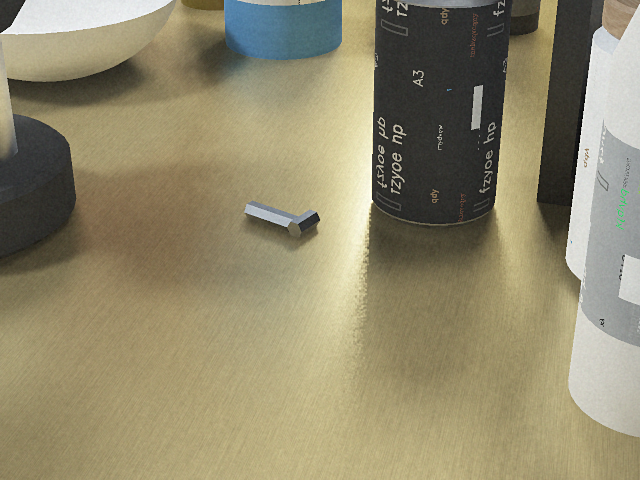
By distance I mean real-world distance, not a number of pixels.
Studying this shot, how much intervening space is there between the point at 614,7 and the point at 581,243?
0.357 ft

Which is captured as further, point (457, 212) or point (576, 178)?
point (457, 212)

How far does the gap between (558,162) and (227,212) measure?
0.176 meters

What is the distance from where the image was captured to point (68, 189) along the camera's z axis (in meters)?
0.557

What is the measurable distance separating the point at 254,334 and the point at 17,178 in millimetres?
150

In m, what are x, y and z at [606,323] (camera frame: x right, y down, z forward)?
(0.106, 0.031, 0.398)

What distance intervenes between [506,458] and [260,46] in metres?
0.452

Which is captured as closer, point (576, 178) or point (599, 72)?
point (599, 72)

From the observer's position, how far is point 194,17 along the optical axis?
0.869m

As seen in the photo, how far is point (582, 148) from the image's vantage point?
1.581 ft

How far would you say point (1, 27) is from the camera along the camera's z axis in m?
0.488

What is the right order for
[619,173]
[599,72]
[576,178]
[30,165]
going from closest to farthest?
[619,173]
[599,72]
[576,178]
[30,165]

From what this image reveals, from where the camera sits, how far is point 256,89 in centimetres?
72.9

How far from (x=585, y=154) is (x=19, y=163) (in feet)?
0.906

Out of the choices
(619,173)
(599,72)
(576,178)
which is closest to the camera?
(619,173)

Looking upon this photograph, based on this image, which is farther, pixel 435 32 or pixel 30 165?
pixel 30 165

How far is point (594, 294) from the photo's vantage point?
401 millimetres

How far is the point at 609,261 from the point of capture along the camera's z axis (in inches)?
15.30

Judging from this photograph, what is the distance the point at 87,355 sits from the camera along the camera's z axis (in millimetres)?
458

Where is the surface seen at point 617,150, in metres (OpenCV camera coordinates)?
(0.102, -0.031, 0.371)

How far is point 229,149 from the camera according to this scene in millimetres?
643

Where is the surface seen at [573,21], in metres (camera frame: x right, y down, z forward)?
(0.124, -0.107, 0.531)

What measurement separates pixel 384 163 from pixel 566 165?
98 millimetres
